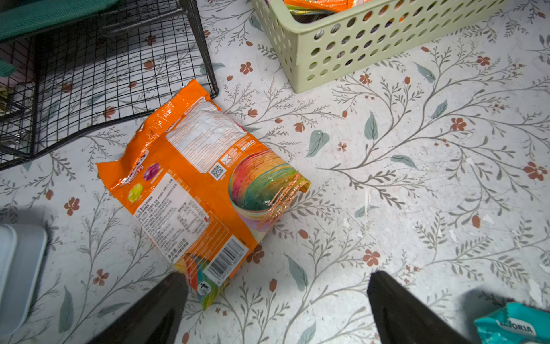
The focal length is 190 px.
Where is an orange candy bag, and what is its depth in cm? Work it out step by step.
Position in the image: (205, 188)
Edges: (134, 136), (256, 244)
Span in pixels = √((256 − 134)² + (244 − 136)²) = 163 px
Physical span ≈ 15.4 cm
Depth = focal length × physical span / span in pixels = 190 × 15.4 / 163 = 18.0 cm
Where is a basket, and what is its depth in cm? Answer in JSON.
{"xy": [323, 49], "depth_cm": 17.3}
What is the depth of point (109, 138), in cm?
22.0
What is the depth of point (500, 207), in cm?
17.6
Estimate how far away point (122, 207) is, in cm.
19.6
